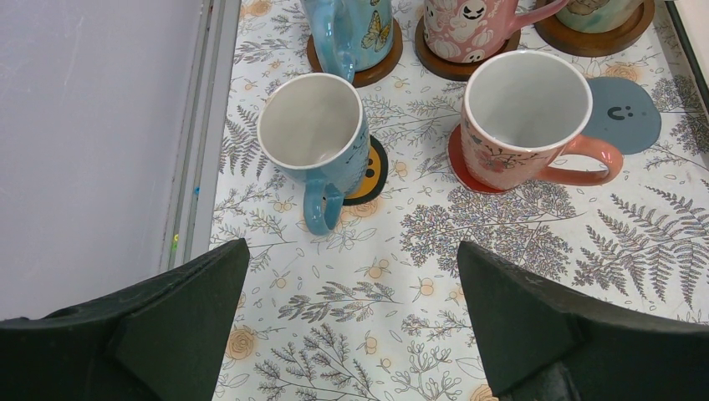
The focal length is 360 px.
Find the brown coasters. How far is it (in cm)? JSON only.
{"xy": [380, 67], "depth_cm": 38.8}
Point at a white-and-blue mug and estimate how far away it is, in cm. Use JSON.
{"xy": [311, 134], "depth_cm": 33.8}
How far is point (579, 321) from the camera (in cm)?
7.0
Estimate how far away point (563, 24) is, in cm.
36.7
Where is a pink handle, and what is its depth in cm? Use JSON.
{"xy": [609, 154], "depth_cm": 24.0}
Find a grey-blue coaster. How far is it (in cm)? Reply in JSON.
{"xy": [625, 113], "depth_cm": 33.2}
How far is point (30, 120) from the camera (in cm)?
28.7
